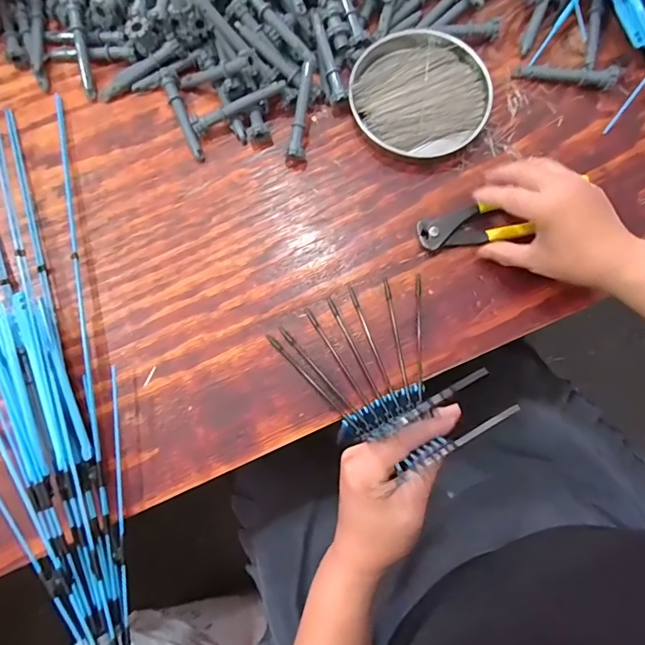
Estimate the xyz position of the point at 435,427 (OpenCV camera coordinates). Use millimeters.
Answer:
(78, 72, 327)

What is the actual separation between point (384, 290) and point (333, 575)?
0.23 m

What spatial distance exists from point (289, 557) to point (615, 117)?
55.6cm

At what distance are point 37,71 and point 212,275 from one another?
0.28m

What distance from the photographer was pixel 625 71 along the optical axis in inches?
18.28

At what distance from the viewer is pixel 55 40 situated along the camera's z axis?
1.584ft

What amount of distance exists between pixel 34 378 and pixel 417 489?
310 millimetres

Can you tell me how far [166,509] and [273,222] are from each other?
35.56 inches

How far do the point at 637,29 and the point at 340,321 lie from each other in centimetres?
39.1

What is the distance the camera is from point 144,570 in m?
1.06

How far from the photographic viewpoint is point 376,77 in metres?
0.45

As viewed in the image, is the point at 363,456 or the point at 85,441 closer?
the point at 363,456

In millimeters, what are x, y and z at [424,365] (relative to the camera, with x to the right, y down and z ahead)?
(90, 37, 414)

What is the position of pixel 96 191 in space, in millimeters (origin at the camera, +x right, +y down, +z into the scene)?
(-216, -126, 458)

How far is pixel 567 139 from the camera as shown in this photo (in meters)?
0.45

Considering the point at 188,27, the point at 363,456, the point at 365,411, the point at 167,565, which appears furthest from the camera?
the point at 167,565

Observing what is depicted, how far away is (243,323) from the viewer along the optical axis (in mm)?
430

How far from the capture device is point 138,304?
43.3 centimetres

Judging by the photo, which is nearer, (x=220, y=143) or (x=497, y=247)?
(x=497, y=247)

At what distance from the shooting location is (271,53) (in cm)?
44.3

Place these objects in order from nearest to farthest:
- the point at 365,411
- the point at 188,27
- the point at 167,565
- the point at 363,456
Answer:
the point at 363,456
the point at 365,411
the point at 188,27
the point at 167,565

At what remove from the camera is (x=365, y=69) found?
45.7 centimetres

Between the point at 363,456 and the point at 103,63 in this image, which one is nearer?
the point at 363,456
